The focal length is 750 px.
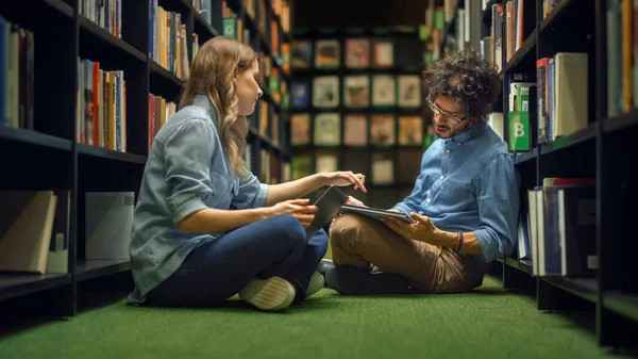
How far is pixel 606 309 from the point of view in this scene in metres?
1.58

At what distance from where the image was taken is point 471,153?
2.61 meters

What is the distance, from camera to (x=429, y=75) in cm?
292

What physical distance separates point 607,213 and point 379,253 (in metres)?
1.02

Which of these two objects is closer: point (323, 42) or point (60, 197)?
point (60, 197)

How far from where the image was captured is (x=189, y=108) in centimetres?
219

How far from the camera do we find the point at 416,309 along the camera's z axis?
7.13ft

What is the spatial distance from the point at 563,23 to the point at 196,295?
131 centimetres

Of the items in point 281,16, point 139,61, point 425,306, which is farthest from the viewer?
point 281,16

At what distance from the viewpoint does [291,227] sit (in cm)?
205

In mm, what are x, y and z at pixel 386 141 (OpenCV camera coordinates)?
(703, -399, 7762)

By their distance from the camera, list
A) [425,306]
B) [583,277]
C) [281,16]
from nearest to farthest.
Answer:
[583,277] → [425,306] → [281,16]

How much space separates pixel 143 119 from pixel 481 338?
153cm

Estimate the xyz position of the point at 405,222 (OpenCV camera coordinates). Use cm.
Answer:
(28, 14, 241)

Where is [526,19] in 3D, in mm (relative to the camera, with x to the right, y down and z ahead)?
(726, -557, 2604)

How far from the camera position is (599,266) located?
5.22 ft

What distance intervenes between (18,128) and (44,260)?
0.44m

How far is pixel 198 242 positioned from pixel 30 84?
25.4 inches

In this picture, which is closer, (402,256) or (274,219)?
(274,219)

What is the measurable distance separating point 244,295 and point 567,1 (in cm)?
119

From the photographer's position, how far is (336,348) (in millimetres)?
1530

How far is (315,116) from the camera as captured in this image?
25.7ft
